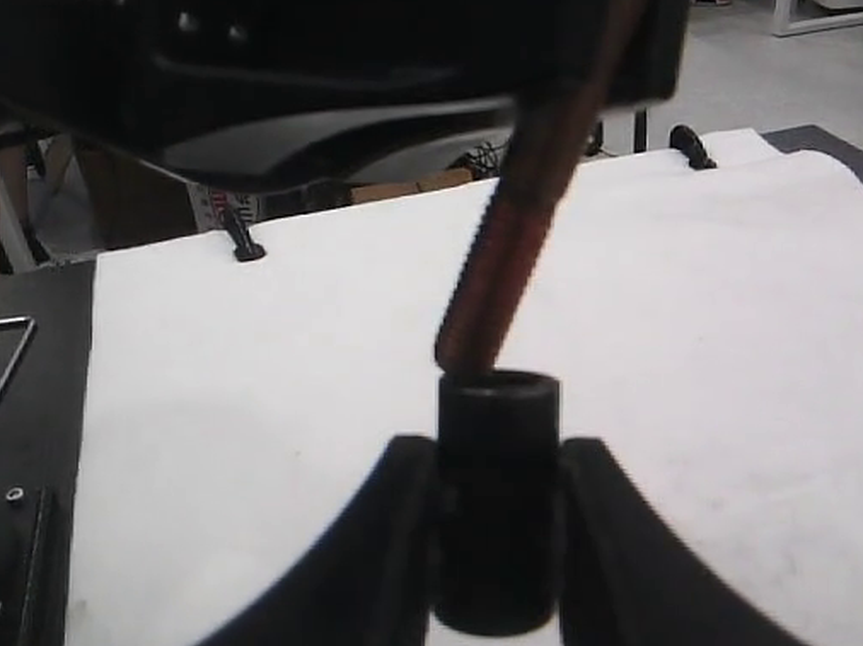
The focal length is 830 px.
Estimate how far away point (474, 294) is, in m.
0.111
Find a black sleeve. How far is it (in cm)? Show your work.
Position in the image: (497, 544)
Endpoints: (497, 636), (500, 370)
Apparent span = √((500 − 497)² + (636 − 370)²) = 266 px
True span ≈ 3.3 cm
Depth = focal length × true span / apparent span = 830 × 3.3 / 266 = 10.3 cm
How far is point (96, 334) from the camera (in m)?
0.573
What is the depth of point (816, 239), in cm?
64.2
